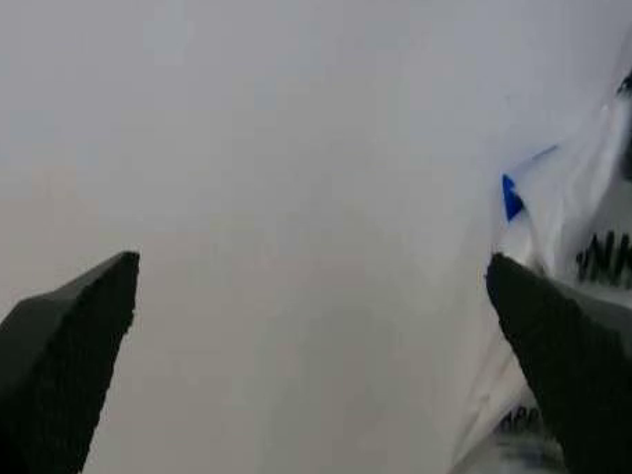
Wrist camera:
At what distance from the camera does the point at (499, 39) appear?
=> About 45.7 cm
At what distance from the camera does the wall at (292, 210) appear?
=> About 48.6 cm
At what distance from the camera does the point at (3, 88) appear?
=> About 48.8 cm
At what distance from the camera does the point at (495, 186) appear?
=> About 47.3 cm
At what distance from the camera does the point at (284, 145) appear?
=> About 47.8 cm
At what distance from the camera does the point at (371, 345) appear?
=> About 49.8 cm
